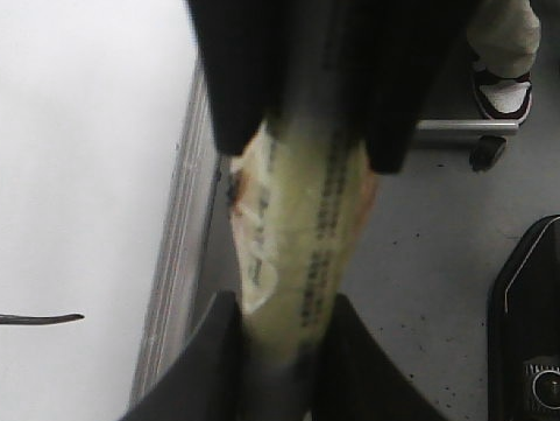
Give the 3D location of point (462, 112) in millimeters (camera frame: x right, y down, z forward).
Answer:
(346, -185, 1080)

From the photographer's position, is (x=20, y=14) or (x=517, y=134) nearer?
(x=20, y=14)

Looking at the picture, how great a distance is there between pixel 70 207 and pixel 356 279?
89.3 centimetres

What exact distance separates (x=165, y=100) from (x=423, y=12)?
0.203 meters

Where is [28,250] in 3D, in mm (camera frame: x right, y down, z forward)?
(-90, 14, 209)

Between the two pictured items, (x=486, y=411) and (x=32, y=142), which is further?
(x=486, y=411)

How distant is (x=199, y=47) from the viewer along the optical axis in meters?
0.069

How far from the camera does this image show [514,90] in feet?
3.474

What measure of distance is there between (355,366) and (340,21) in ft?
0.162

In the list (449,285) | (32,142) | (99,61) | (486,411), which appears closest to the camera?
(32,142)

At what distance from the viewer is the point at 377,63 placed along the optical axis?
0.070 m

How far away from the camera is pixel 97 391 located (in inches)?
8.56

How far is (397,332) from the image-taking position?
1030 mm

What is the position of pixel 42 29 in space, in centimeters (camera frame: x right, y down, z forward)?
(-9.3, -7.1, 22.3)

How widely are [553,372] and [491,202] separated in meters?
0.370

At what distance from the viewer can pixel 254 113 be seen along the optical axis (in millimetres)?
77

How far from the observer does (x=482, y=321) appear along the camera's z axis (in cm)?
100.2

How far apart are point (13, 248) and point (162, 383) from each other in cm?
14.8

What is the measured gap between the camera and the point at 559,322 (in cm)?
80.7

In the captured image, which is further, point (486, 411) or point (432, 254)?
point (432, 254)

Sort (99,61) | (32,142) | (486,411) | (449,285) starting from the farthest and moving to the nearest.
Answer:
1. (449,285)
2. (486,411)
3. (99,61)
4. (32,142)

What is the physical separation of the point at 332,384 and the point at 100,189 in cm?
16.2

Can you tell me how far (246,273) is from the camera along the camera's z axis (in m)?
0.098
